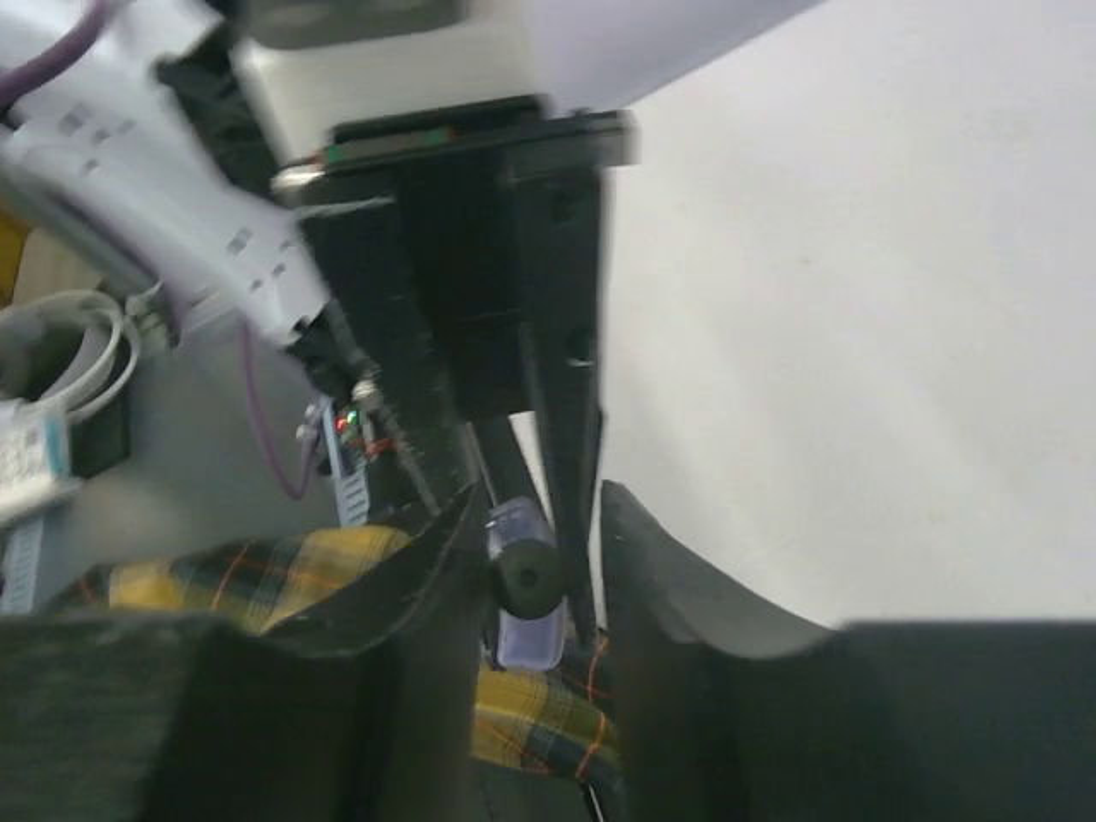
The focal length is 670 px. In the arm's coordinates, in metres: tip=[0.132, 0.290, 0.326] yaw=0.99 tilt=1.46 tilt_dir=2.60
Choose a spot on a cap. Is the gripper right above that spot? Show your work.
Cap: at (524, 581)
Where the gripper would land: (562, 522)
Error right in the picture ≈ -0.007 m
Error up in the picture ≈ -0.017 m
Picture right, in the arm's axes = (cos(yaw), sin(yaw)) = (cos(0.99), sin(0.99)) = (0.549, 0.836)
Picture up, in the arm's axes = (-sin(yaw), cos(yaw)) = (-0.836, 0.549)
Move = error right * picture right + error up * picture up = -0.007 * (0.549, 0.836) + (-0.017) * (-0.836, 0.549) = (0.010, -0.015) m
Goal = tip + move = (0.132, 0.290) + (0.010, -0.015) = (0.142, 0.275) m
Length of the move = sqrt(0.010^2 + (-0.015)^2) = 0.018 m
Lined up (within 0.02 m)? 0.018 < 0.02, so yes
